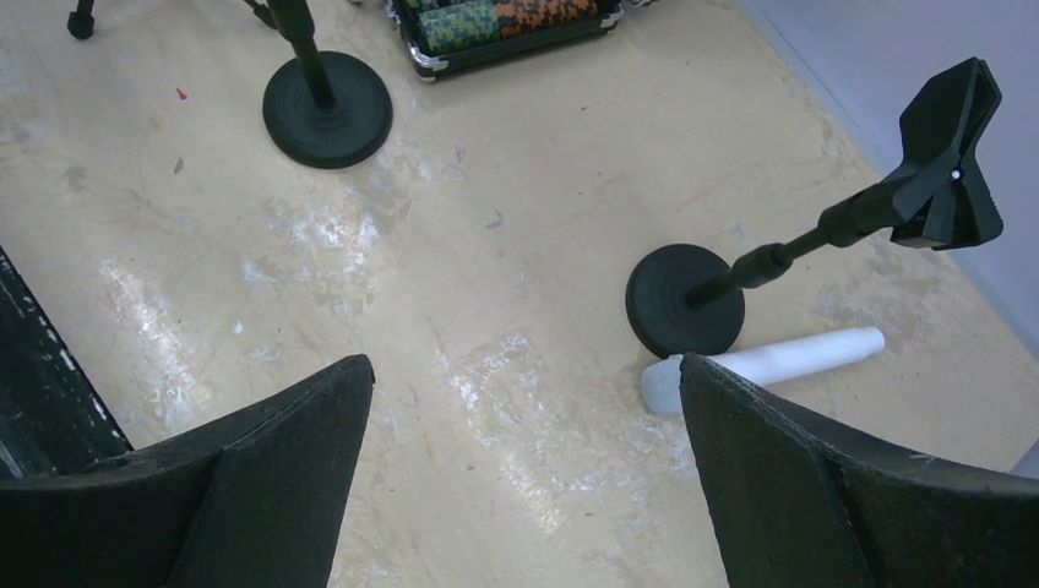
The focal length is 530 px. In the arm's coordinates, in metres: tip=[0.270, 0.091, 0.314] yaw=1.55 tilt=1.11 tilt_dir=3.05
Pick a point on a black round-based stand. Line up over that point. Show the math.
Black round-based stand: pixel (680, 327)
Where the gripper would land: (472, 439)
Offset right in the image ≈ 0.176 m
Offset up in the image ≈ 0.095 m
Image right, in the arm's axes = (cos(yaw), sin(yaw)) = (cos(1.55), sin(1.55)) = (0.021, 1.000)
Image up, in the arm's axes = (-sin(yaw), cos(yaw)) = (-1.000, 0.021)
Move = offset right × image right + offset up × image up = 0.176 × (0.021, 1.000) + 0.095 × (-1.000, 0.021) = (-0.091, 0.178) m
New position = tip + move = (0.270, 0.091) + (-0.091, 0.178) = (0.179, 0.269) m
Distance to move = √((-0.091)² + 0.178²) = 0.200 m
Lined up before moving (within 0.02 m)? 0.200 ≥ 0.02, so no
